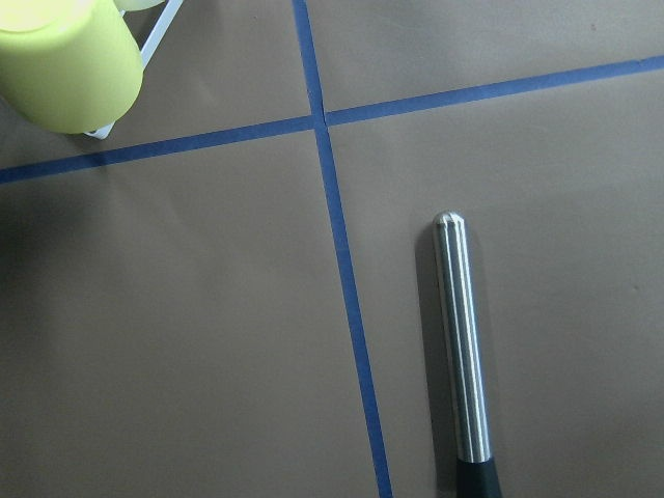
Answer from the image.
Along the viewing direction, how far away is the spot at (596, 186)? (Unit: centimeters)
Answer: 34.8 centimeters.
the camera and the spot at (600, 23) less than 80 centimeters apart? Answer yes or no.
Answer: Yes.
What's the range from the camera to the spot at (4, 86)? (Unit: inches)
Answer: 8.4 inches.
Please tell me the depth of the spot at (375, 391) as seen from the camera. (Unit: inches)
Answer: 13.8 inches.
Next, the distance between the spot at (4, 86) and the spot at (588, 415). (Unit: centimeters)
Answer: 41.1 centimeters.
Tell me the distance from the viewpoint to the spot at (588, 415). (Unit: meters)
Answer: 0.354 meters.
